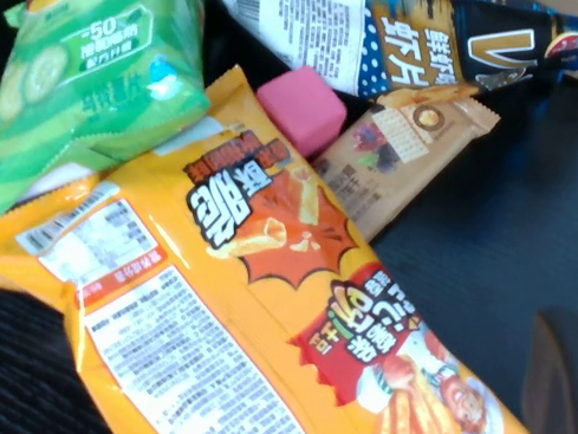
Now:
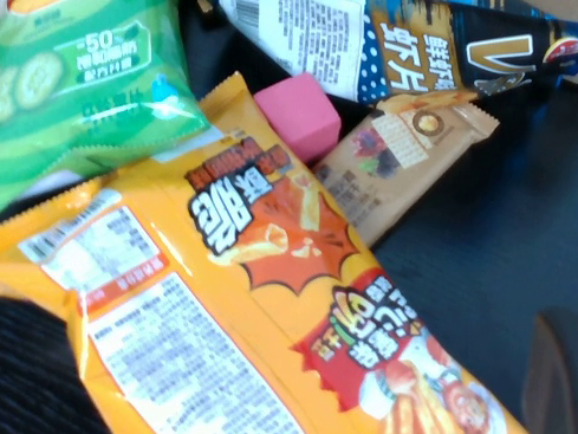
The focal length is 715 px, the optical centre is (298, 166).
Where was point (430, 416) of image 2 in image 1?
[427, 411]
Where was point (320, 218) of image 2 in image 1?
[319, 212]
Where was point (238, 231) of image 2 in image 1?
[236, 224]
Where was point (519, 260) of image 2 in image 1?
[519, 256]
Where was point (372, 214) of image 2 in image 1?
[372, 209]
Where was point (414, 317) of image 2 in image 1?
[412, 312]
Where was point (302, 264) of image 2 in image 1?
[300, 258]
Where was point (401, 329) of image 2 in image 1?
[399, 323]
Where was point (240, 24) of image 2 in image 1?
[241, 17]
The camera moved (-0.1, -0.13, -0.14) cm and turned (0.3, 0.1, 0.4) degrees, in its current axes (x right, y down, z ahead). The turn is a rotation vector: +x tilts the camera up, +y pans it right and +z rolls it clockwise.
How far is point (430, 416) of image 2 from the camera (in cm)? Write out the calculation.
In image 1: (427, 411)
Lens distortion: small
Corrected for the turn = (427, 411) rotated by (-0.3, -0.1, -0.4) degrees = (428, 414)
Shift in x = 428 - 430 = -2 px, too small to triangulate
Depth ~ 28.9 cm
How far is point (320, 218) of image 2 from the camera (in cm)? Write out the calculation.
In image 1: (319, 212)
Lens distortion: small
Corrected for the turn = (319, 212) rotated by (-0.3, -0.1, -0.4) degrees = (318, 216)
Shift in x = 318 - 320 = -2 px, too small to triangulate
Depth ~ 33.4 cm
